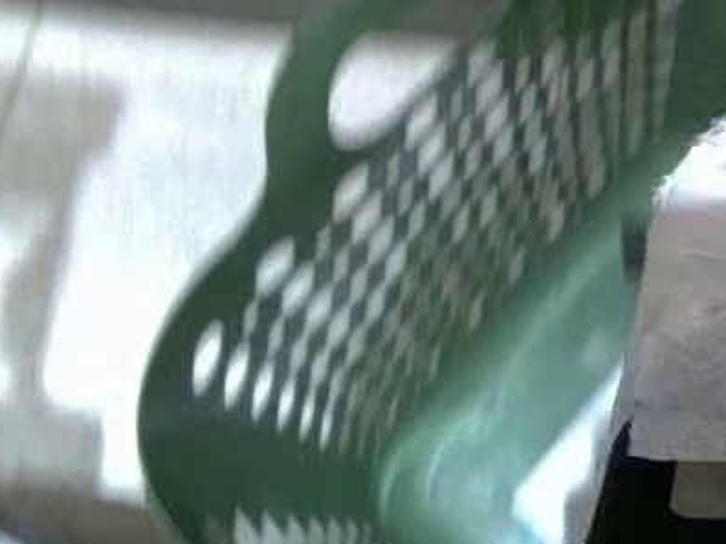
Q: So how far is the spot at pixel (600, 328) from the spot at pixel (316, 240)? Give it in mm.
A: 250 millimetres
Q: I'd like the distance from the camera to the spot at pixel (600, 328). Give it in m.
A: 0.67 metres
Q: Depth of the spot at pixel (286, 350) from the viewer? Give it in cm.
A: 51 centimetres
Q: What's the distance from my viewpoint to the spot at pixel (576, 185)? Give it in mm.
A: 605 millimetres
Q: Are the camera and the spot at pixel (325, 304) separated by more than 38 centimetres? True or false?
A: True
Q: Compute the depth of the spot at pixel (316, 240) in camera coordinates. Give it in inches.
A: 19 inches
